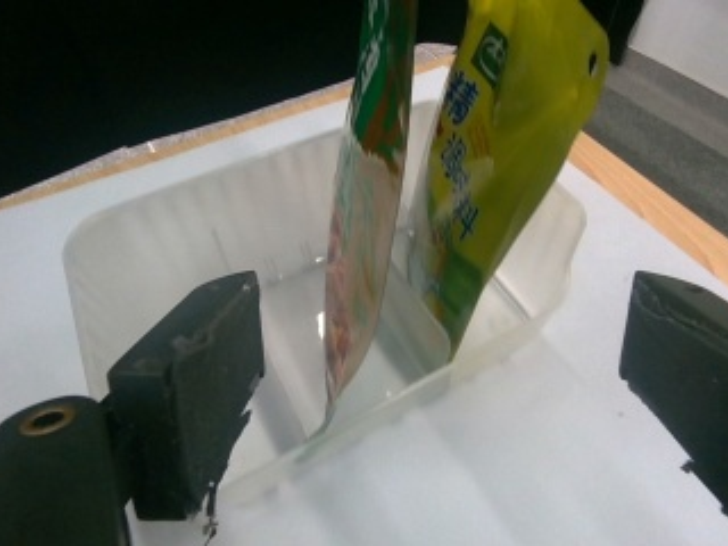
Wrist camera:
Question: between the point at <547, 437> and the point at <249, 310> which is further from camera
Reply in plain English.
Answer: The point at <547, 437> is further.

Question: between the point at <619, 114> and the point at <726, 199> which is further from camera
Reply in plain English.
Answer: Looks like the point at <619, 114>.

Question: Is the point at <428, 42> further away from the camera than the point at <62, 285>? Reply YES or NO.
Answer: YES.

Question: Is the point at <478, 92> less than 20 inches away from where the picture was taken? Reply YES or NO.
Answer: YES.

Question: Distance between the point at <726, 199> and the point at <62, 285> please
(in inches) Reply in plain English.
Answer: It comes to 58.3 inches.

